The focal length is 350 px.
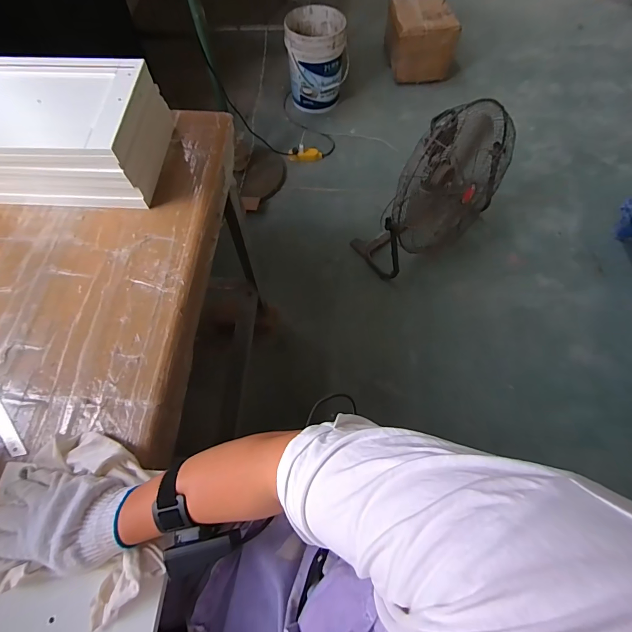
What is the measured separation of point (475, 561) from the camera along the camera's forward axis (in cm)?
14.9

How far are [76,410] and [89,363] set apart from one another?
0.065m

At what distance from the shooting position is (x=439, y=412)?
52.69 inches

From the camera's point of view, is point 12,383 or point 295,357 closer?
point 12,383

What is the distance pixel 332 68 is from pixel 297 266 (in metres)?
1.157

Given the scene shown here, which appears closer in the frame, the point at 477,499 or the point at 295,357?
the point at 477,499

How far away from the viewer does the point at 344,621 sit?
234mm

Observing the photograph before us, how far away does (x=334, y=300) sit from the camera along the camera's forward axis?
1.528 m

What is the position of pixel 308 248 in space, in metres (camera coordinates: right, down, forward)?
(-0.033, -0.319, 1.667)

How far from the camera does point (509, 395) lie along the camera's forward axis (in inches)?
51.71

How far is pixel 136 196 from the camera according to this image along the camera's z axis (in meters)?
0.581

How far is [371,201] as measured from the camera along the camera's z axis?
5.577 ft

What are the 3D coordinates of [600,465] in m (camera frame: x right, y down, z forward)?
(0.948, 0.498, 1.171)

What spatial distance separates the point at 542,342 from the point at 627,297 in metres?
0.531

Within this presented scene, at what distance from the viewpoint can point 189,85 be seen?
213.6 centimetres

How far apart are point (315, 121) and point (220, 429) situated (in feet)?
6.122

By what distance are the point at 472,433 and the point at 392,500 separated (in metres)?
1.260

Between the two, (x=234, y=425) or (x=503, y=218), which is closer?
(x=234, y=425)

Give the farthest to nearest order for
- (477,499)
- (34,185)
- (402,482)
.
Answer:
(34,185) → (402,482) → (477,499)

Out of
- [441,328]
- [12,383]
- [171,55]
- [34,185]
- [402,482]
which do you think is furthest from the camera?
[171,55]

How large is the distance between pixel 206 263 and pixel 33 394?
31.5 centimetres

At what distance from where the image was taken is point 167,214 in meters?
0.618

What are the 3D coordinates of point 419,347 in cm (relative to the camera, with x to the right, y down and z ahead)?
(41.9, 12.9, 142.0)
